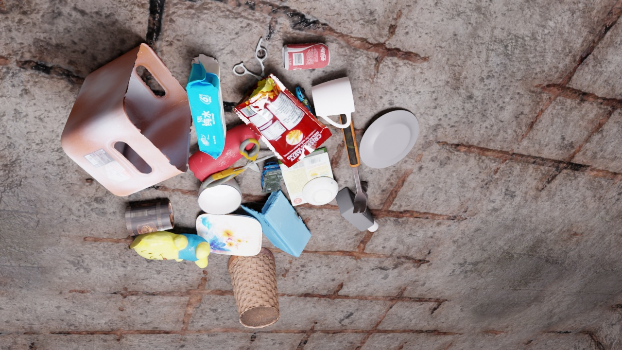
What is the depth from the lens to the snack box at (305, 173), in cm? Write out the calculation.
Edges: (308, 154), (325, 204)
Physical span parallel to the image plane ≈ 14.3 cm
Span in pixels = √((325 - 308)² + (204 - 154)²) = 53 px
Focal length ≈ 450 px
Depth = focal length · physical span / span in pixels = 450 · 14.3 / 53 = 121.4 cm
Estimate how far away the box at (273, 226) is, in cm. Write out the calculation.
Edges: (241, 204), (300, 254)
Physical span parallel to the image plane ≈ 22.7 cm
Span in pixels = √((300 - 241)² + (254 - 204)²) = 77 px
Depth = focal length · physical span / span in pixels = 450 · 22.7 / 77 = 132.7 cm
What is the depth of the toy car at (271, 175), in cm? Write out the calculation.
Edges: (271, 161), (271, 192)
Physical span parallel to the image plane ≈ 8.3 cm
Span in pixels = 192 - 161 = 31 px
Depth = focal length · physical span / span in pixels = 450 · 8.3 / 31 = 120.5 cm
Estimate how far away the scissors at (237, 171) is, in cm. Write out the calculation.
Edges: (251, 138), (204, 188)
Physical span parallel to the image plane ≈ 16.7 cm
Span in pixels = √((251 - 204)² + (188 - 138)²) = 69 px
Depth = focal length · physical span / span in pixels = 450 · 16.7 / 69 = 108.9 cm
